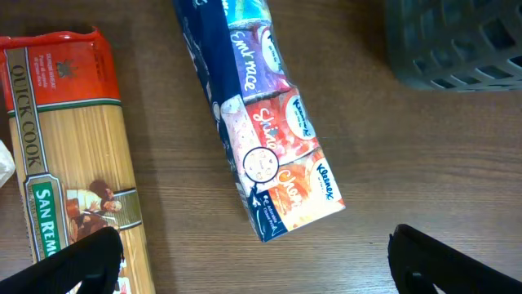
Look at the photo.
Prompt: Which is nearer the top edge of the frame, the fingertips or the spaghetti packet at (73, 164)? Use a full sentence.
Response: The spaghetti packet at (73, 164) is nearer the top of the frame than the fingertips.

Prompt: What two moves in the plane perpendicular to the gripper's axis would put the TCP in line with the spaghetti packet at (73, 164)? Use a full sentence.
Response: It's 14.8 cm to the left and 3.1 cm down in the gripper's frame.

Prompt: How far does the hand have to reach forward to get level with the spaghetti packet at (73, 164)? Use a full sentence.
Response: The axial distance from the jaws to the spaghetti packet at (73, 164) is 10.9 cm.

